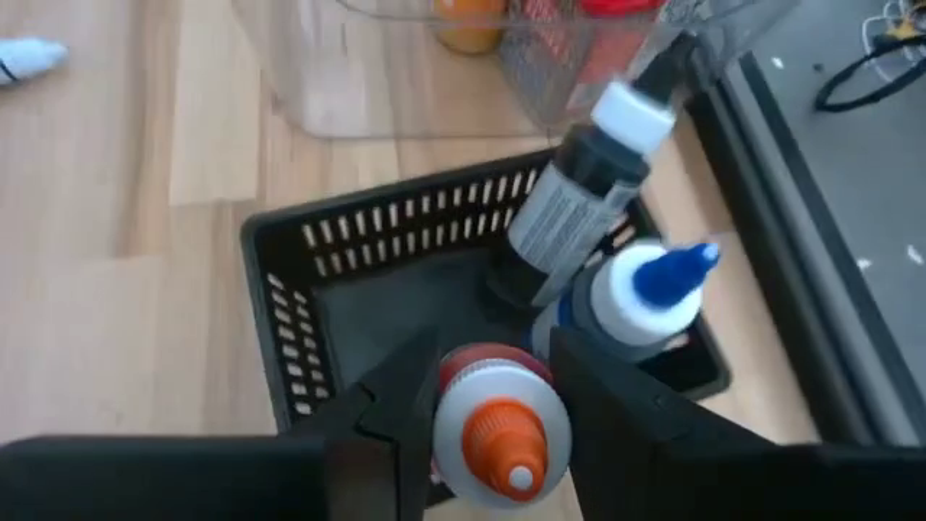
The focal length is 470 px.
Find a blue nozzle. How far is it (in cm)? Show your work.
Pixel: (654, 284)
Edges: (666, 250), (689, 292)
Size in the image = √((689 - 666)² + (292 - 250)²) = 48 px
Actual size ≈ 1.2 cm
Distance = focal length · actual size / size in the image = 470 · 1.2 / 48 = 11.8 cm
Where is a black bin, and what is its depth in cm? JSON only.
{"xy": [326, 252], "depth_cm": 20.0}
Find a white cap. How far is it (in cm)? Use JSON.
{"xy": [634, 119], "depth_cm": 16.0}
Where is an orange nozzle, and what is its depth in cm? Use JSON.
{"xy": [492, 429], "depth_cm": 8.2}
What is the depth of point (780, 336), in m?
0.235
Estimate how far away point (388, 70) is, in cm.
20.5
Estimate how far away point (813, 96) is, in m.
1.475
